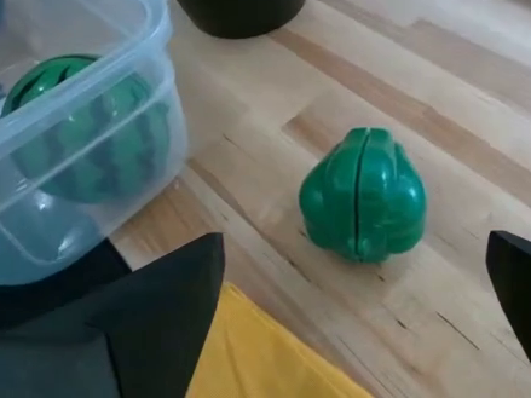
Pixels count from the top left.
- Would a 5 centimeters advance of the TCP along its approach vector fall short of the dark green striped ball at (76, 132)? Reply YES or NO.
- NO.
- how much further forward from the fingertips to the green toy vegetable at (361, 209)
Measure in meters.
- 0.028 meters.
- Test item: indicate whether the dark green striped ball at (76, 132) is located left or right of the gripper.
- Left.
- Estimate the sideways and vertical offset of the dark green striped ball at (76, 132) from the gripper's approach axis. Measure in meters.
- Left 0.090 meters, up 0.026 meters.
